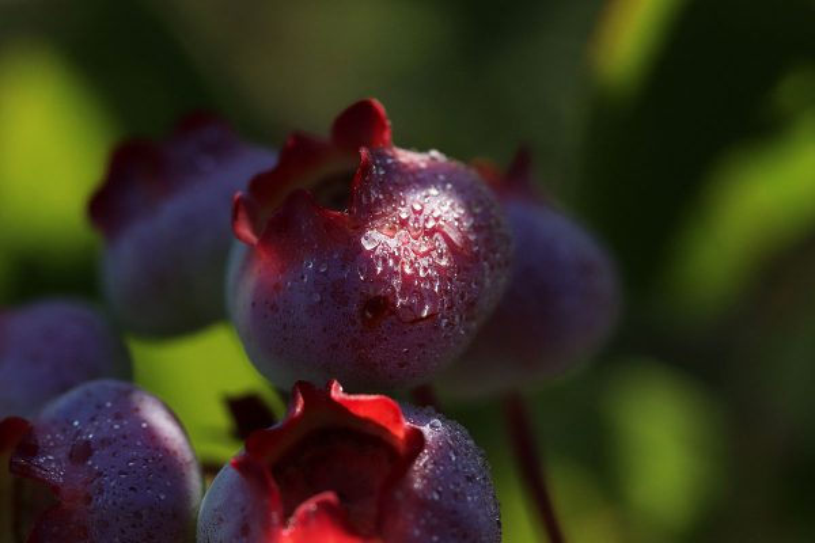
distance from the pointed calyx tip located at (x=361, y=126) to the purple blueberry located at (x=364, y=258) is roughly 0.8 centimetres
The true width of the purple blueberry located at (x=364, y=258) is 1.2 centimetres.
